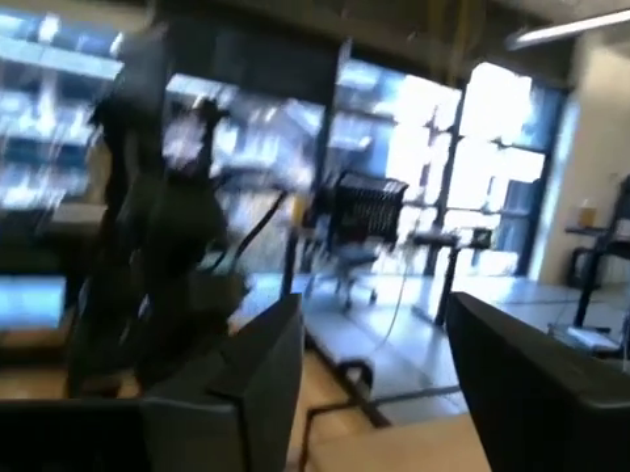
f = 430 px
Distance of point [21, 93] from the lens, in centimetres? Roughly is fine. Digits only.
275
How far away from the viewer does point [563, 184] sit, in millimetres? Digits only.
4384
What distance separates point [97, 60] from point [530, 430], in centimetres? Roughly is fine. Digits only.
336
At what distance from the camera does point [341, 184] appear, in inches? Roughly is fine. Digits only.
100
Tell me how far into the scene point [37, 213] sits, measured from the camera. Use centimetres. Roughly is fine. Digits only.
108
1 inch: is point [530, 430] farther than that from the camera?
Yes.
